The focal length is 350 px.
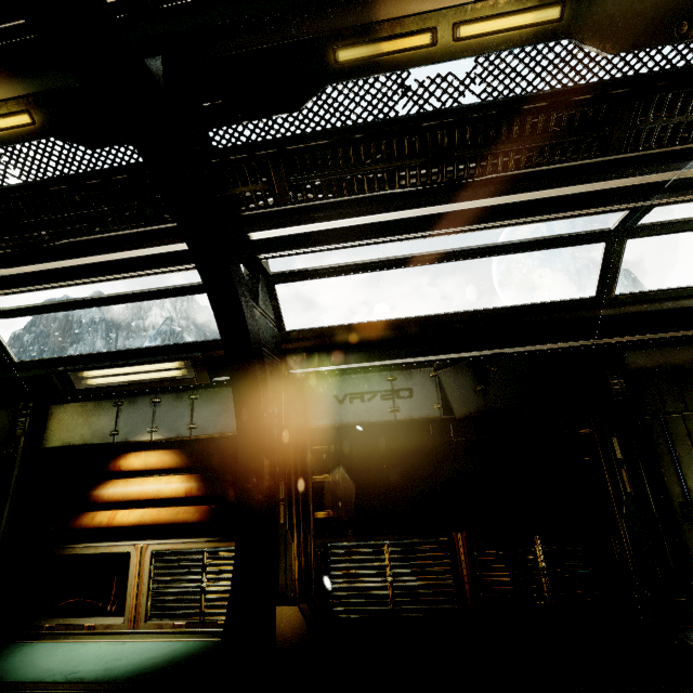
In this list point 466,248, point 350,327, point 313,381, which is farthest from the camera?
point 313,381

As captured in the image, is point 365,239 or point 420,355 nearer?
point 365,239

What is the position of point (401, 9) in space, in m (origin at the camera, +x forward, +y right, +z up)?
(2.09, 0.33, 2.03)

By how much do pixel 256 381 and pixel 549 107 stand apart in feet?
9.88

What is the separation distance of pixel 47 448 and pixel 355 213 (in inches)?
196

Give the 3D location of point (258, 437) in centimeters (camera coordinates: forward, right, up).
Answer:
(312, -79, -82)

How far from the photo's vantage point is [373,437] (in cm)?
402

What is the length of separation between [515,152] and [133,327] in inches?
2089

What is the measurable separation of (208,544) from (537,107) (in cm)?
507

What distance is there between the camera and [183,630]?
3723 mm

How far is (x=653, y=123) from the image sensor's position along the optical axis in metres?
2.41

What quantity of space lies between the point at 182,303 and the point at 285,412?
5480 centimetres

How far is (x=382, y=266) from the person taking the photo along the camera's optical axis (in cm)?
366

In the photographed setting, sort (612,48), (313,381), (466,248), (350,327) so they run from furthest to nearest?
(313,381) > (350,327) > (466,248) > (612,48)

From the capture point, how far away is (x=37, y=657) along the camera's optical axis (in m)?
3.44

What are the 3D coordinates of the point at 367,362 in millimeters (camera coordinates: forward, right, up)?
(4223, 257, -191)

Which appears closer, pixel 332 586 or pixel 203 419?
pixel 332 586

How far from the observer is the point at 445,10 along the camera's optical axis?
6.89 feet

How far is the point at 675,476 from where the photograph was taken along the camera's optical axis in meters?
3.54

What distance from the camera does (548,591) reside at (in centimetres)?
344

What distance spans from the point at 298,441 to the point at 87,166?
124 inches

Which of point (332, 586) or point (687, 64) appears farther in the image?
point (332, 586)

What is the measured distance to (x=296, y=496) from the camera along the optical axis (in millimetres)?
3703
